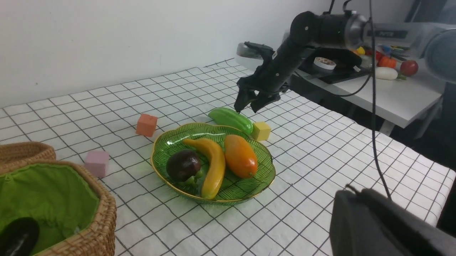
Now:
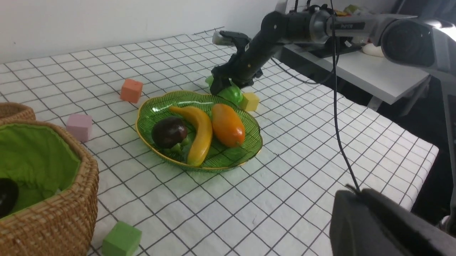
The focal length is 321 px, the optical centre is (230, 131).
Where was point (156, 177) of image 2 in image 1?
[171, 211]
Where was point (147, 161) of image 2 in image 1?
[162, 195]
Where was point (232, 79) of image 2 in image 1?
moved
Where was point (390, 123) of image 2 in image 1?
[404, 148]
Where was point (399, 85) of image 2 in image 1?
[411, 107]
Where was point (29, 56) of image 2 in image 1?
[49, 95]
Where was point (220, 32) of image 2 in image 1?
moved
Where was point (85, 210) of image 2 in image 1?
[104, 249]
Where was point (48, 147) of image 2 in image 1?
[68, 186]
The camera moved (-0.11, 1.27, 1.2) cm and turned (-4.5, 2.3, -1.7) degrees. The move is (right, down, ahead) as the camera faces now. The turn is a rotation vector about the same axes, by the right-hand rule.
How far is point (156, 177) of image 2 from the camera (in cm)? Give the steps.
Match in image 1: (171, 211)
Lens distortion: small
With the camera's turn undone = (171, 211) rotated by (4.5, -2.3, 1.7) degrees = (157, 183)
Shift in y = 183 - 177 = 6 px, too small to triangulate
Estimated depth ≈ 56.3 cm
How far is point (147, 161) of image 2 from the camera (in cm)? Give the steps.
Match in image 1: (162, 195)
Lens distortion: small
With the camera's turn undone = (162, 195) rotated by (4.5, -2.3, 1.7) degrees = (148, 167)
Shift in y = 167 - 161 = 6 px, too small to triangulate
Estimated depth ≈ 58.8 cm
